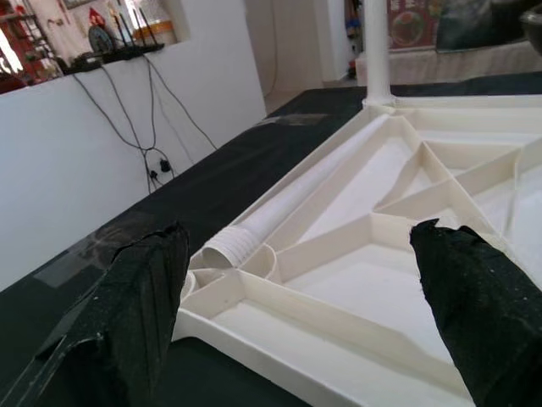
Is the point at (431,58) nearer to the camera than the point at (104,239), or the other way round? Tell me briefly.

The point at (104,239), it seems.

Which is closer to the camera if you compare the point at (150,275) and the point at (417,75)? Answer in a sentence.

The point at (150,275) sits closer.

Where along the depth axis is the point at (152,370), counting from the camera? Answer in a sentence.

It's roughly 7.4 centimeters from the lens.

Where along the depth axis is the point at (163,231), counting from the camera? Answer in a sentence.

Its depth is about 9.3 centimeters.

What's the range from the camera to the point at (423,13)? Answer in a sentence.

It's 91.4 centimeters away.

